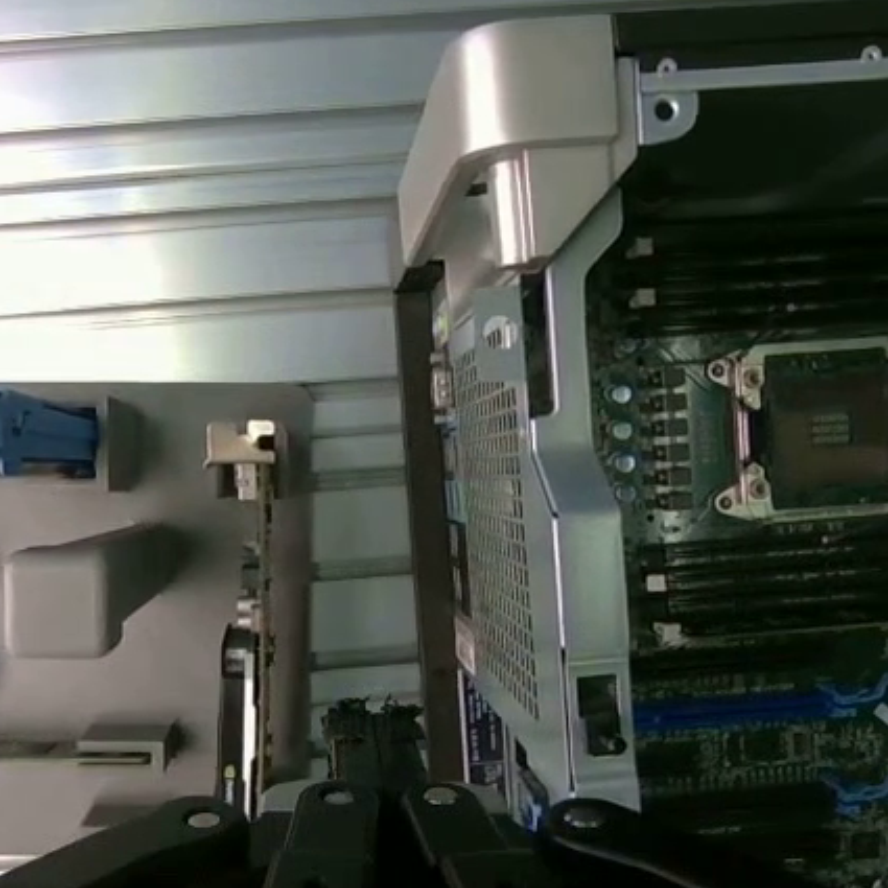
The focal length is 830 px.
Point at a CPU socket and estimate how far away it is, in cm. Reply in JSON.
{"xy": [826, 414], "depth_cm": 34.5}
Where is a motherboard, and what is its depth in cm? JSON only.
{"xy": [795, 368], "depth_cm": 34.5}
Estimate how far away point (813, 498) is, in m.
0.347
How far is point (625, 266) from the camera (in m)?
0.336
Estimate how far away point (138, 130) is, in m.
0.360
